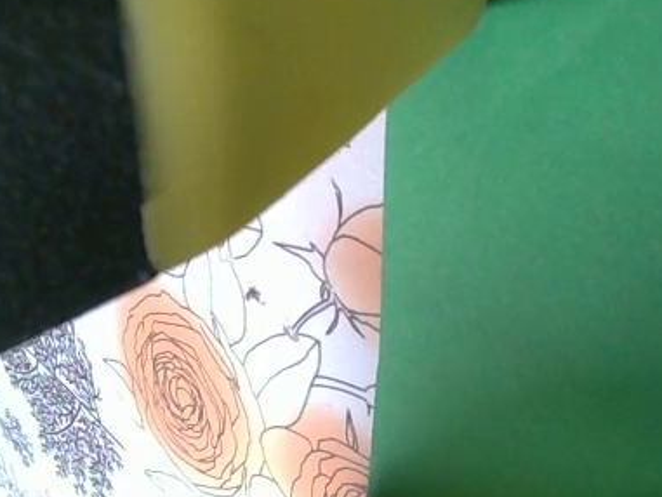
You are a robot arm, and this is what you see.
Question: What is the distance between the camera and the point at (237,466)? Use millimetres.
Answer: Close to 113mm.

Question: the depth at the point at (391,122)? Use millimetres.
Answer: Somewhere near 72mm.

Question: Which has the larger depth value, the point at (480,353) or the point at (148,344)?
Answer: The point at (148,344) is the more distant one.

